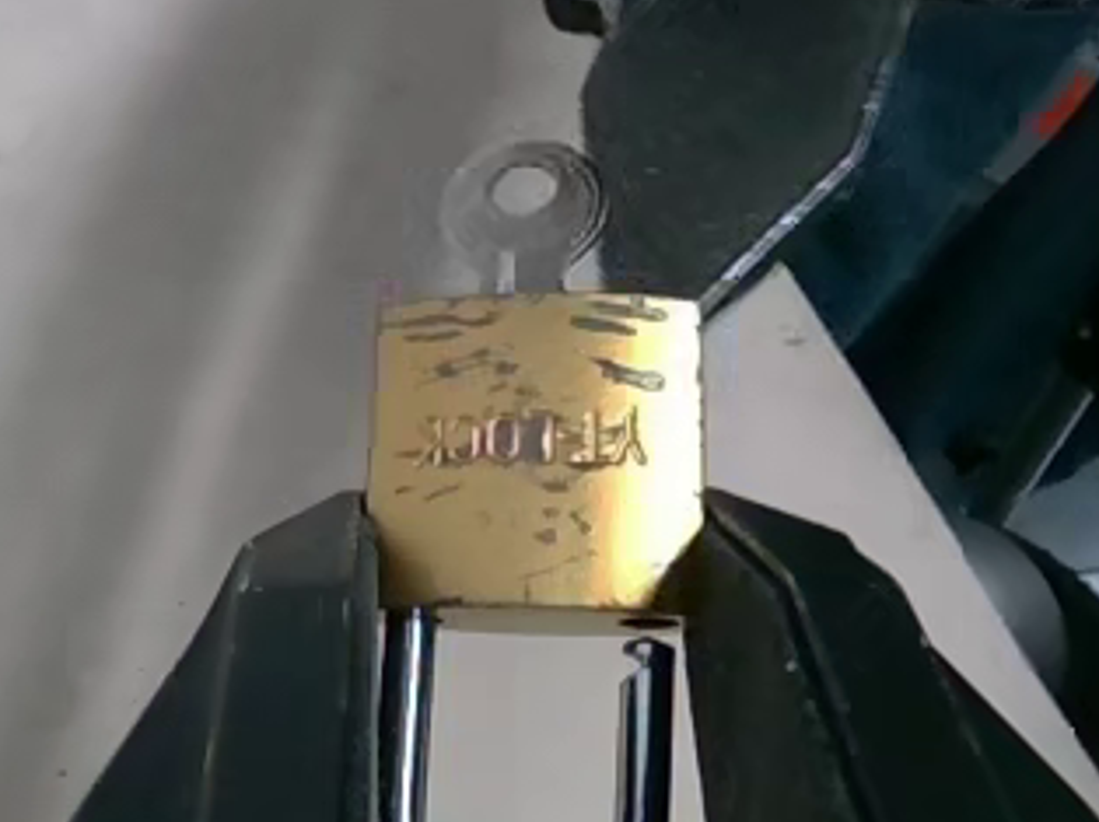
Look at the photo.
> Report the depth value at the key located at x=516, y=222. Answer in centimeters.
10.6 cm.
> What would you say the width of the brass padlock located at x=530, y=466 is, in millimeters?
22 mm.
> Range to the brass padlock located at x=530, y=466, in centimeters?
9.2 cm.
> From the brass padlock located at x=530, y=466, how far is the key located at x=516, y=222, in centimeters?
2.3 cm.
